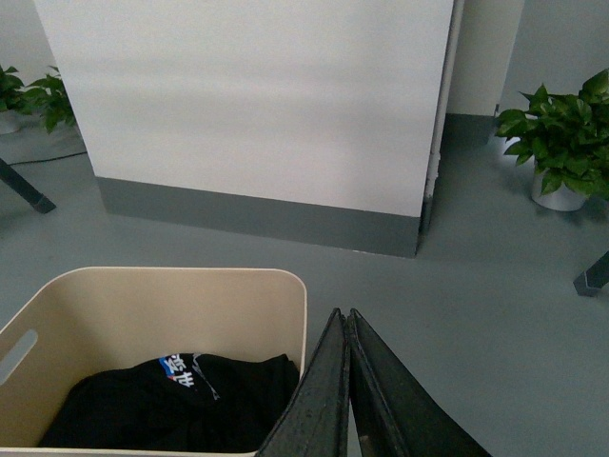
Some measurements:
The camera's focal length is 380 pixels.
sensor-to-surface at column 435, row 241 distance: 96.4 centimetres
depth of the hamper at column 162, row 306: 54.7 centimetres
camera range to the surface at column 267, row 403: 52.5 centimetres
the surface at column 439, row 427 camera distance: 6.2 centimetres
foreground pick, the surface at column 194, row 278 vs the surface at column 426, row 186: The surface at column 194, row 278
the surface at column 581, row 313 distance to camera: 74.7 centimetres
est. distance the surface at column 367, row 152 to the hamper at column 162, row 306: 50.0 centimetres
